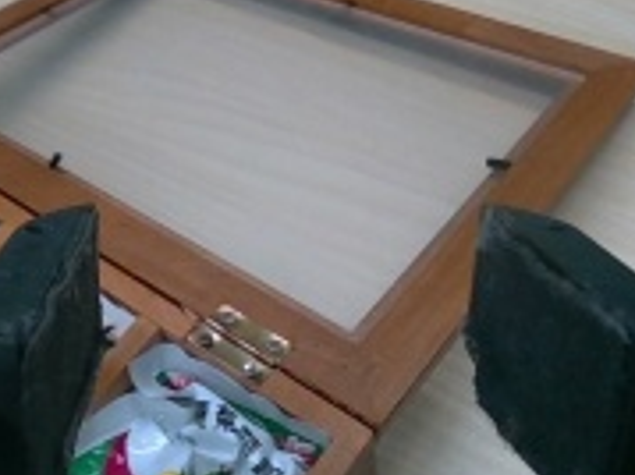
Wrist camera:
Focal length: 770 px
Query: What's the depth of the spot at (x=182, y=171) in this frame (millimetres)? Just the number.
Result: 314
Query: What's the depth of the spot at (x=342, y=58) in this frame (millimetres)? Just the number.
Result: 349
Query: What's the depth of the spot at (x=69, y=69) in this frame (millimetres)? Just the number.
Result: 363
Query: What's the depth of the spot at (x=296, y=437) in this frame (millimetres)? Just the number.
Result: 196
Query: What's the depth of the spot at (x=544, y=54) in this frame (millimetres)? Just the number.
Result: 312
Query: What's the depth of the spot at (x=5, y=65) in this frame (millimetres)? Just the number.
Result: 369
